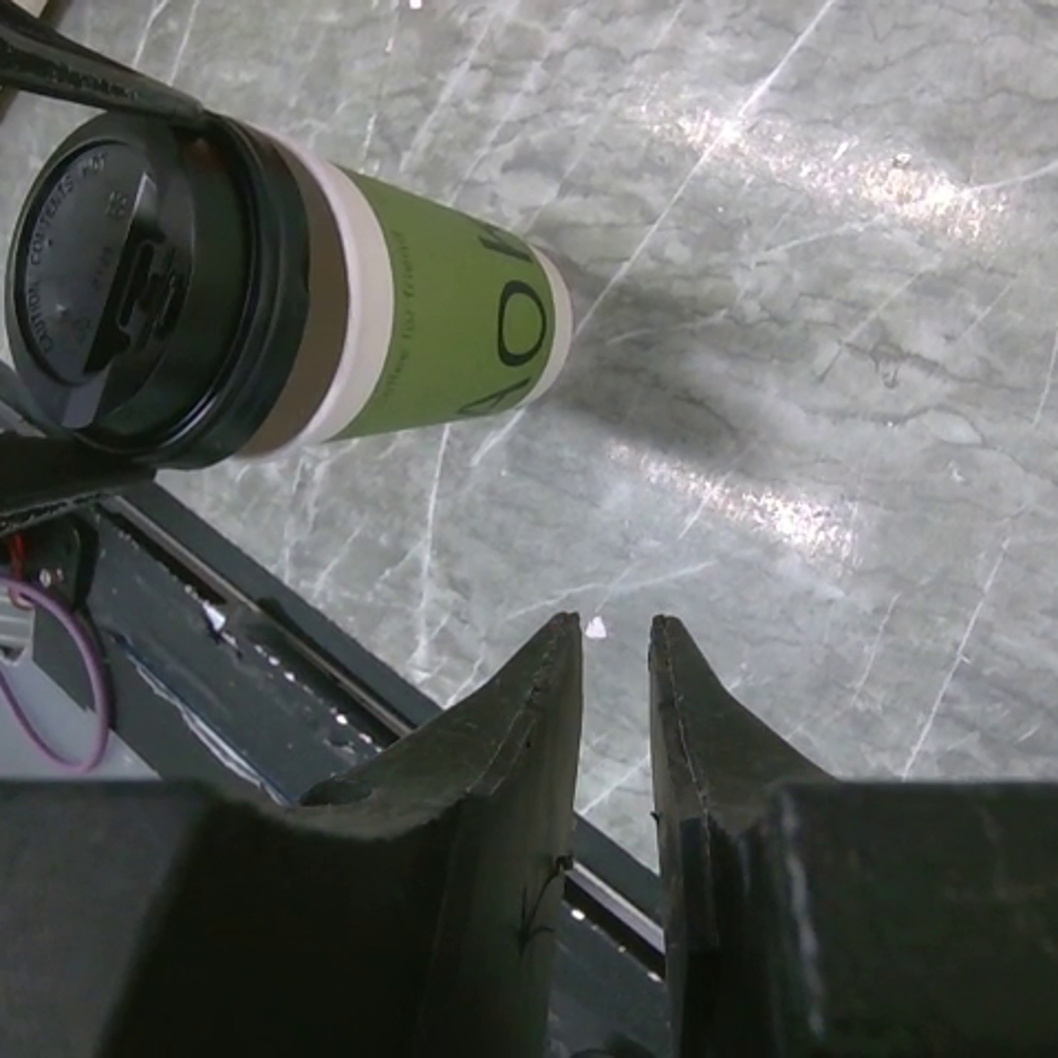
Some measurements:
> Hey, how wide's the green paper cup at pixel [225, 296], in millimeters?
73 millimeters or so.
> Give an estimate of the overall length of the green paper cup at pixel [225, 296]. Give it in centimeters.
Around 15.6 centimeters long.
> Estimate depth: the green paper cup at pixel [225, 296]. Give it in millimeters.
It's about 190 millimeters away.
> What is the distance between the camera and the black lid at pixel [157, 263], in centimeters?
The depth is 19.2 centimeters.
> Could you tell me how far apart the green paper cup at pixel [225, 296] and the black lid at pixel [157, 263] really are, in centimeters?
I'd say 1.9 centimeters.
